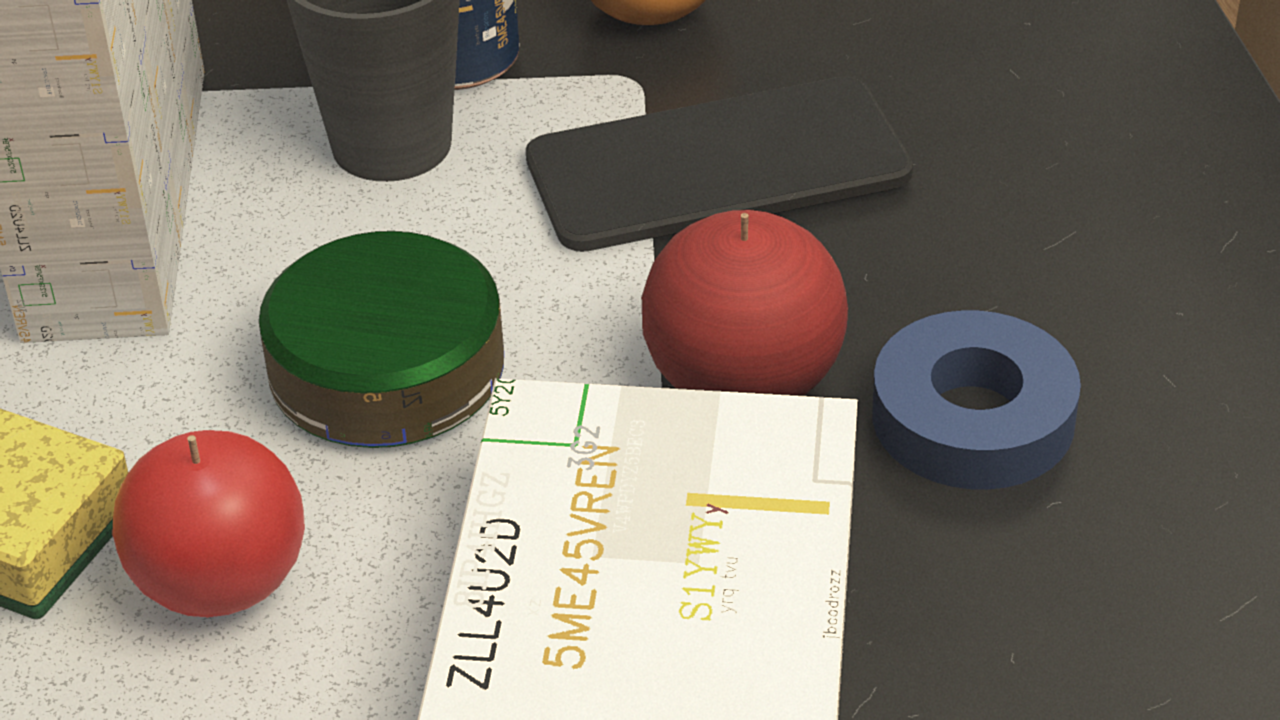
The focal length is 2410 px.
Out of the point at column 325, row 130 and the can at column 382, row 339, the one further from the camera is the point at column 325, row 130.
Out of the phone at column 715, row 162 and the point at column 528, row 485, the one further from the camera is the phone at column 715, row 162.
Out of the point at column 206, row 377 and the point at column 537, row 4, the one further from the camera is the point at column 537, row 4.
